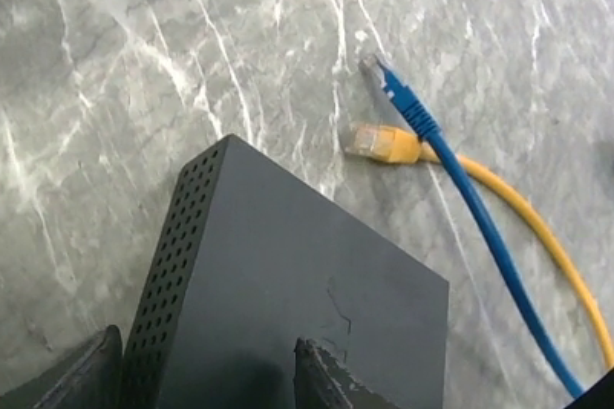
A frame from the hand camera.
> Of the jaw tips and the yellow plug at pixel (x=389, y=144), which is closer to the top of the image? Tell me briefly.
The yellow plug at pixel (x=389, y=144) is nearer the top of the image than the jaw tips.
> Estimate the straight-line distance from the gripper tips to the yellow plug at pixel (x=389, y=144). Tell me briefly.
The yellow plug at pixel (x=389, y=144) is located 137mm from the end effector's fingertips.
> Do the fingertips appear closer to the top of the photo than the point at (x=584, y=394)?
Yes.
